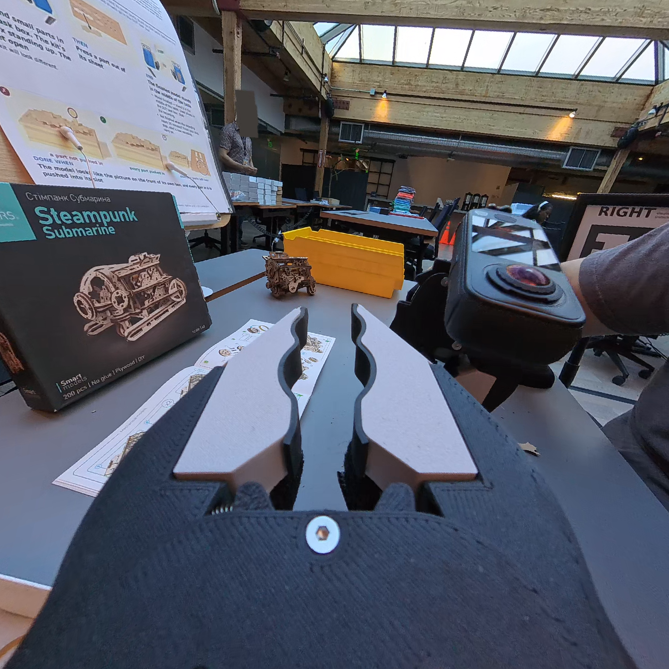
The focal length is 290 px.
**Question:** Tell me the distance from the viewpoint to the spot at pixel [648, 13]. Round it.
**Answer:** 292 cm

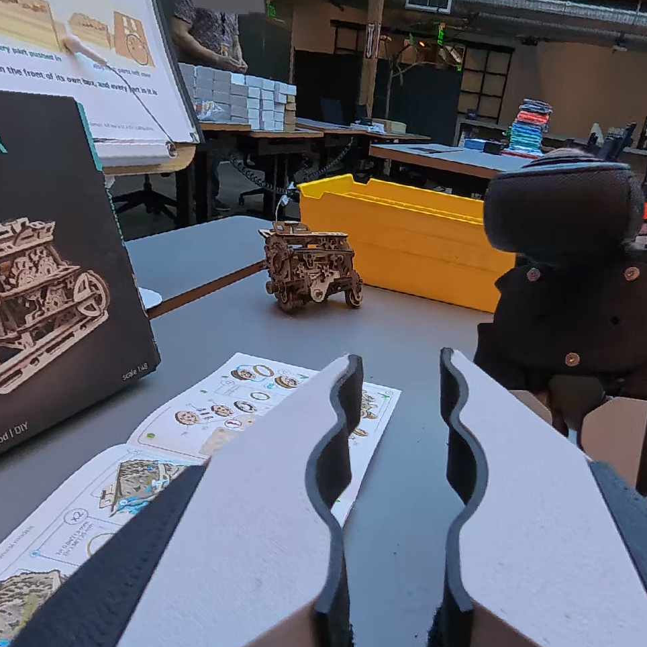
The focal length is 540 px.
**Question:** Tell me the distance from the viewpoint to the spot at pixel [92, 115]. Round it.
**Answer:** 45 cm

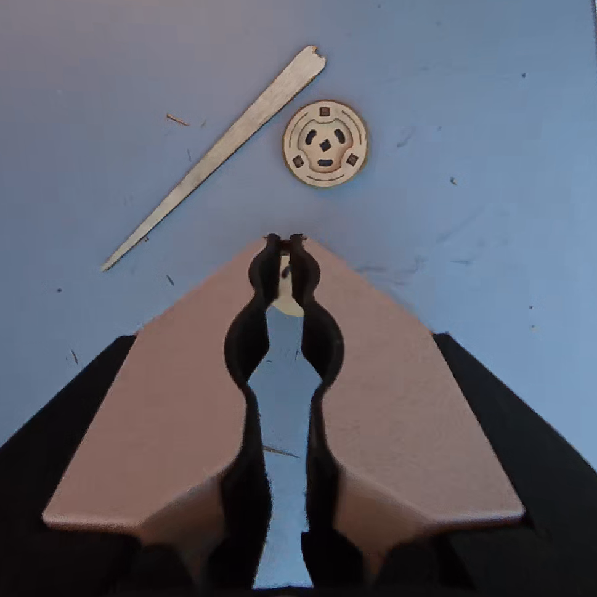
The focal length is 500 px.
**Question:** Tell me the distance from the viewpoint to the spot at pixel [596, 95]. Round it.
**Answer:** 15 cm

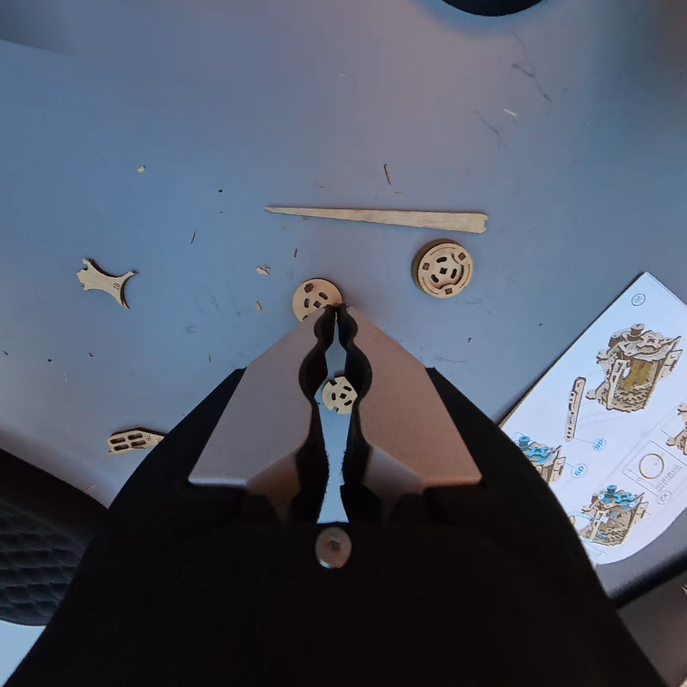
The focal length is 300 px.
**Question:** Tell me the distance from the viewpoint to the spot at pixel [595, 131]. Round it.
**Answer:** 13 cm

